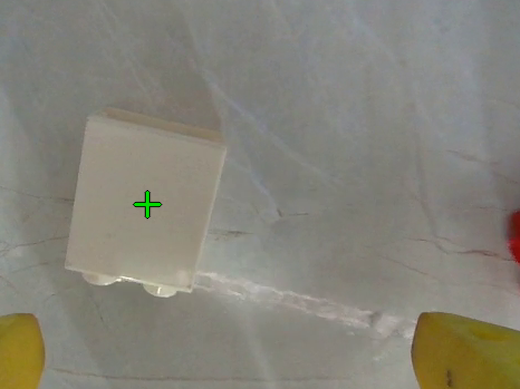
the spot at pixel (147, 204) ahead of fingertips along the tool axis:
2 cm.
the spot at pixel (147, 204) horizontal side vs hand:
Left.
